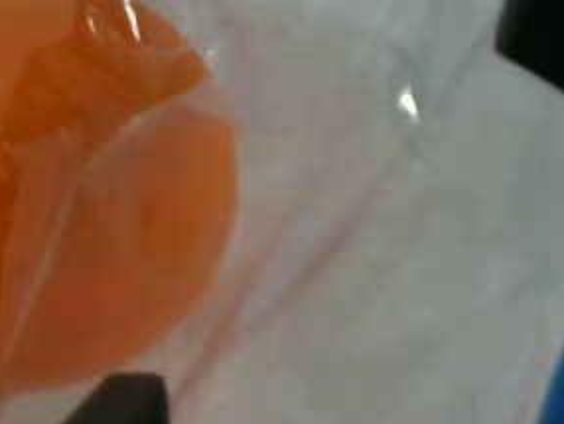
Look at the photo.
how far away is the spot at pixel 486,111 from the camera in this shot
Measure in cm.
22.7
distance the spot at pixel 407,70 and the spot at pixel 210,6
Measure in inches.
1.6
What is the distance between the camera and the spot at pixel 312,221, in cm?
22.3
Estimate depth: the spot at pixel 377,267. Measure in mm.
221
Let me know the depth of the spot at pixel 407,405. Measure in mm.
216
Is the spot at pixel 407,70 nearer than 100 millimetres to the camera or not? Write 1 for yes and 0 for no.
0
